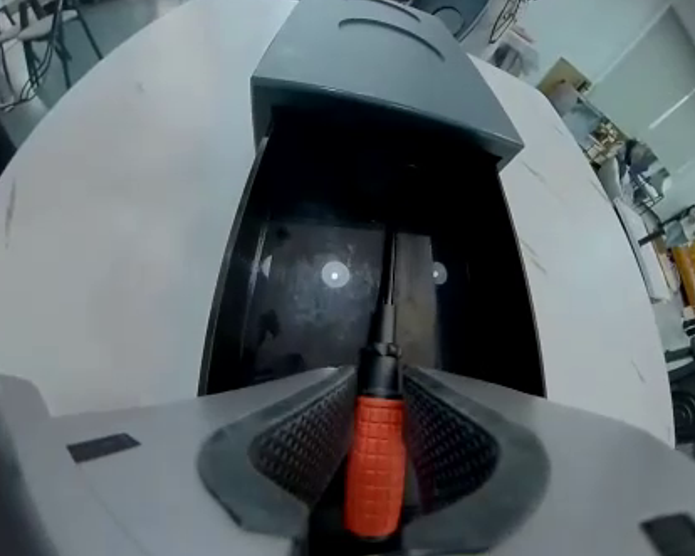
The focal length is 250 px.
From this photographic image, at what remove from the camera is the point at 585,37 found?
4.399 feet

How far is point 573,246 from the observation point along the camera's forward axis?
0.788 feet

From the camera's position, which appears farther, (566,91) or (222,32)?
(566,91)

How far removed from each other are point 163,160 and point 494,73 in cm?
58.8

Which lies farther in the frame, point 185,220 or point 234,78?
point 234,78

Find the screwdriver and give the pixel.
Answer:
(375, 451)

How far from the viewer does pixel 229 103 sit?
0.628 feet

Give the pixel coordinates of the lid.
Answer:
(383, 81)

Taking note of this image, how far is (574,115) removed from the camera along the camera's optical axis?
2.011 meters

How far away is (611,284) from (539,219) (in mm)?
150

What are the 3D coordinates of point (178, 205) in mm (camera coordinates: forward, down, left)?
(159, -46, 119)

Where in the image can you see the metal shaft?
(390, 293)

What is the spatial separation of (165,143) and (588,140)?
16.424 feet

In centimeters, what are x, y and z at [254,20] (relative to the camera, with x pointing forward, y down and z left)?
(23.9, -34.3, 14.4)

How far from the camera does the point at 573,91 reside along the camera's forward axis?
1.771 metres

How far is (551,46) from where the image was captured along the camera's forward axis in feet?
5.316

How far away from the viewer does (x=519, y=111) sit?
327 mm

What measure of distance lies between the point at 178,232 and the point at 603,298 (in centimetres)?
43.3

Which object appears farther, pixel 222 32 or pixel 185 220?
pixel 222 32

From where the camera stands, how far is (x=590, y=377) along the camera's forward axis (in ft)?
0.616
